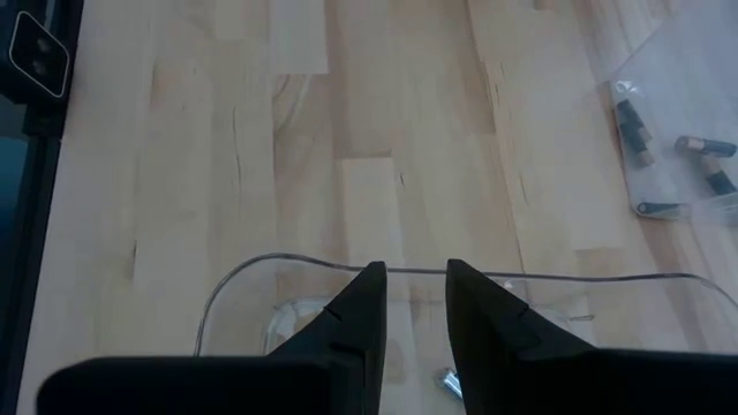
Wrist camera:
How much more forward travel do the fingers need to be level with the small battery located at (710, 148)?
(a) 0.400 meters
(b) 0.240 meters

b

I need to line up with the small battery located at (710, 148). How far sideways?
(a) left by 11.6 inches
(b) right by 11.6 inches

b

